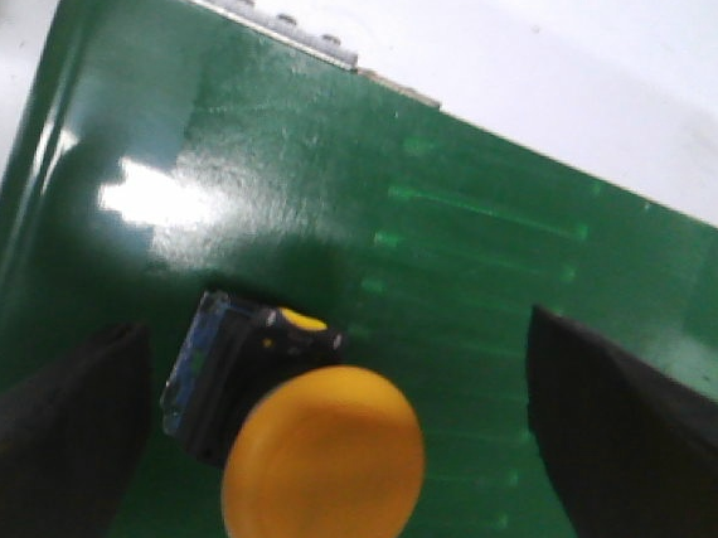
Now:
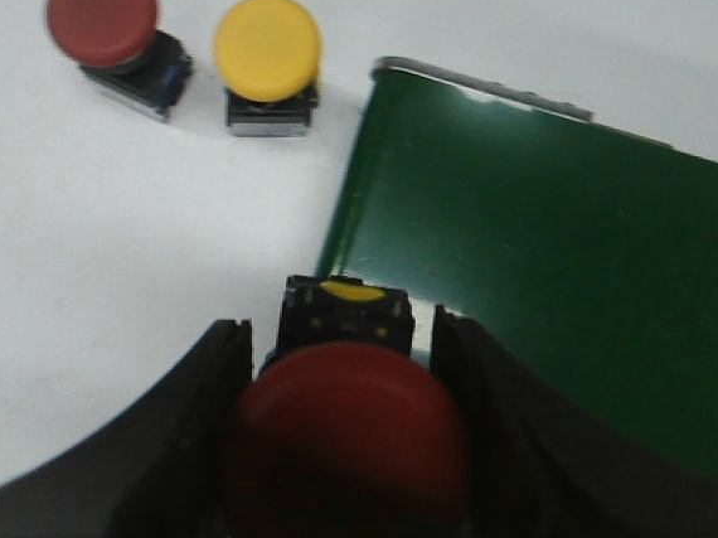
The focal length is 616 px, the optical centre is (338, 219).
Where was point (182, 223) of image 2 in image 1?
out of view
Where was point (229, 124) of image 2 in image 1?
out of view
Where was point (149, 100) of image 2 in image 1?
out of view
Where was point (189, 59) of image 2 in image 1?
out of view
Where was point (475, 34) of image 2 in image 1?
out of view
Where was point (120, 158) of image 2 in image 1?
out of view
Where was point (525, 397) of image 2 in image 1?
on the gripper
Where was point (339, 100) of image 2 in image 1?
out of view
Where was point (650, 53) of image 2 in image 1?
out of view
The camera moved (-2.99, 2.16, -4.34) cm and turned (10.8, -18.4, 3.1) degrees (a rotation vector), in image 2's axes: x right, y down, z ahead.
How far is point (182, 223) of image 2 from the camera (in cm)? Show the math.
Same point in image 1: out of view, so can't triangulate
Depth by eye: about 28.1 cm
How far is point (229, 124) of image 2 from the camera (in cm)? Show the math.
Same point in image 1: out of view, so can't triangulate
Depth by eye: about 26.6 cm
